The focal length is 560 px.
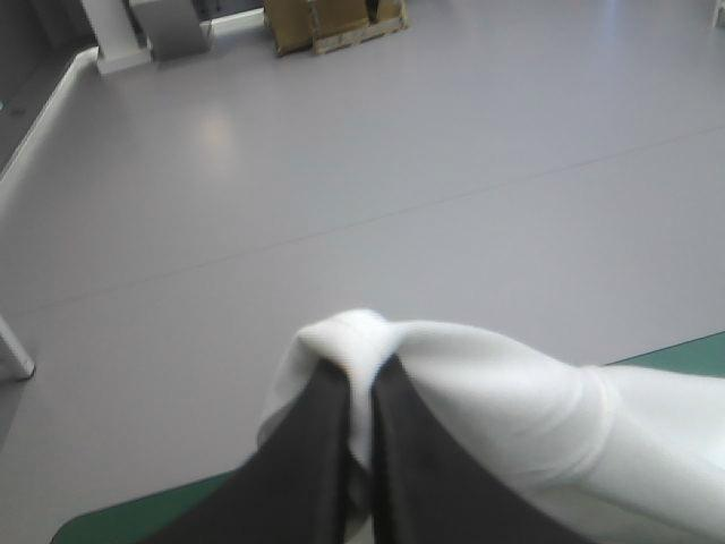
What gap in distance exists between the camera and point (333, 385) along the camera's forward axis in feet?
0.326

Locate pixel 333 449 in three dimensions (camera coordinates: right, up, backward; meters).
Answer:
(-0.004, -0.030, -0.081)

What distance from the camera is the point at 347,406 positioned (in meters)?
0.097

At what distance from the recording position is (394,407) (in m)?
0.091

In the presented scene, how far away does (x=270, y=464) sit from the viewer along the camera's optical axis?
76mm

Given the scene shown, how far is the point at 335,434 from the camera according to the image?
85 mm

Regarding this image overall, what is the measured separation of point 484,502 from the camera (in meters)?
0.066

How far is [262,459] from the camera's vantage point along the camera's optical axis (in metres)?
0.078

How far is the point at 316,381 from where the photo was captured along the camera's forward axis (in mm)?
101

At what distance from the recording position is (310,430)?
85 millimetres

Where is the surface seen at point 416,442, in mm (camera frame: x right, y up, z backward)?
(8, -29, -82)
